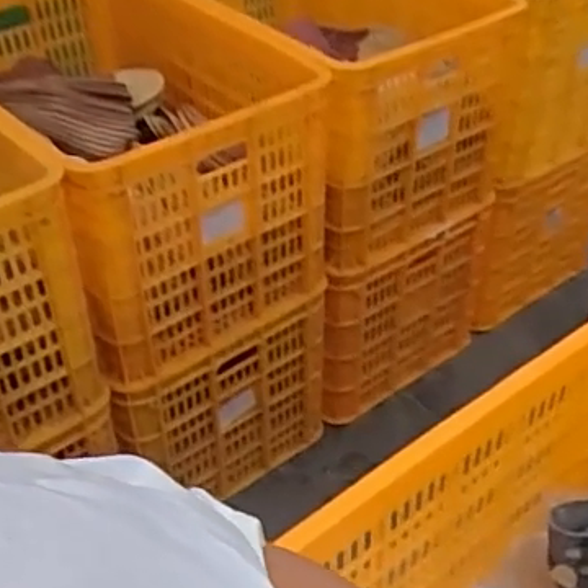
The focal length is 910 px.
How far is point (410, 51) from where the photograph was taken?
4.639 ft

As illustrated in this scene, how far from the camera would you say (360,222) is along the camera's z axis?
1.527 meters

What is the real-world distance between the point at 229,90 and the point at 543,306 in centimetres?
91.3

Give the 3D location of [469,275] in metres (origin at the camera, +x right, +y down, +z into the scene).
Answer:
(0.357, -0.038, 1.838)

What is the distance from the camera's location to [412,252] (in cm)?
166.4

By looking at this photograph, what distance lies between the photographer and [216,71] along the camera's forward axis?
1541 millimetres

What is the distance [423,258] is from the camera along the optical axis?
1.702 metres

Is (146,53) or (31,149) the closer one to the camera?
(31,149)

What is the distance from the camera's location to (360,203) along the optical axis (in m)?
1.499

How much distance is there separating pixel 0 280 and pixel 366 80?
1.937 feet

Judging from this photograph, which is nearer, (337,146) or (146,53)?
(337,146)

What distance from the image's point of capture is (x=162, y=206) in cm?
126.0

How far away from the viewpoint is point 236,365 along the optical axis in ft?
4.915

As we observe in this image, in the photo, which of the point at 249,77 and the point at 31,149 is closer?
the point at 31,149

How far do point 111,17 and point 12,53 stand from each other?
190 mm

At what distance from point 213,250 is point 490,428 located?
2.020 feet

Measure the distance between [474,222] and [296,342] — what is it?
0.453m

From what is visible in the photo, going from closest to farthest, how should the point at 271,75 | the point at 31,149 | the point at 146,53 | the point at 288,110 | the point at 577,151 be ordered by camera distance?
the point at 31,149, the point at 288,110, the point at 271,75, the point at 146,53, the point at 577,151

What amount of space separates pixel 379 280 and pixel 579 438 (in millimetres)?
700

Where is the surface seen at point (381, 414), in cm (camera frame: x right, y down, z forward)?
(18.3, 25.2, 189.1)

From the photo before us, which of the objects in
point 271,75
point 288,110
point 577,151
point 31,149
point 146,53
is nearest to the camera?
point 31,149

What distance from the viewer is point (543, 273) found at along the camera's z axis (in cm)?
212.0

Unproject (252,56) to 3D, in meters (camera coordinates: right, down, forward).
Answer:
(-0.063, -0.369, 1.469)
